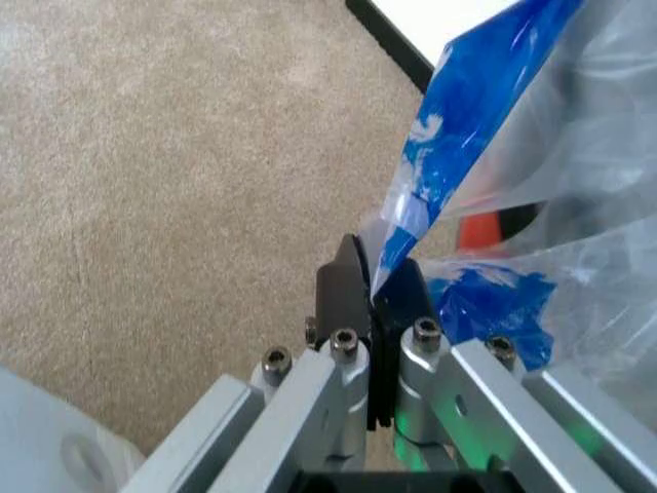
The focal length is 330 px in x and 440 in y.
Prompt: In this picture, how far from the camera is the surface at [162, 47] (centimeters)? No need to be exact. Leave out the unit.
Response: 72

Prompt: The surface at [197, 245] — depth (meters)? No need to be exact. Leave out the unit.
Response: 0.49

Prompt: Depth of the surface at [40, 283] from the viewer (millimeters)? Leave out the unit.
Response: 423

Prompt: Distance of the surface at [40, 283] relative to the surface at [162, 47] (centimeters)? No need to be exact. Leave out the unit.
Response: 47

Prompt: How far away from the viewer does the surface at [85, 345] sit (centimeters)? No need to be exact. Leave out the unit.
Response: 40

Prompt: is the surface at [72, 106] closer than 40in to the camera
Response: yes

